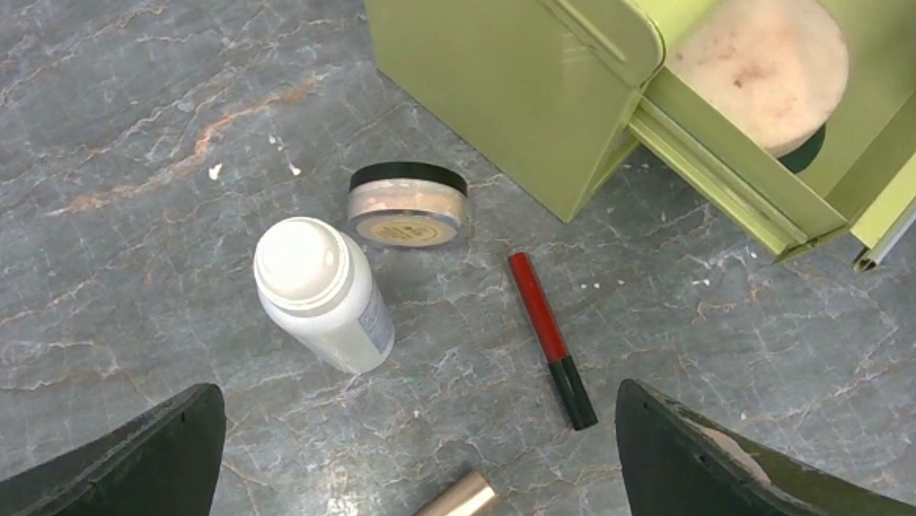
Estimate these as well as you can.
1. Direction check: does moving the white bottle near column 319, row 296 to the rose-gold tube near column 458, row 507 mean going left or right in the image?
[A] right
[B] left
A
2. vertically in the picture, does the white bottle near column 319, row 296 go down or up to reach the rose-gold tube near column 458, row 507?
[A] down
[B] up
A
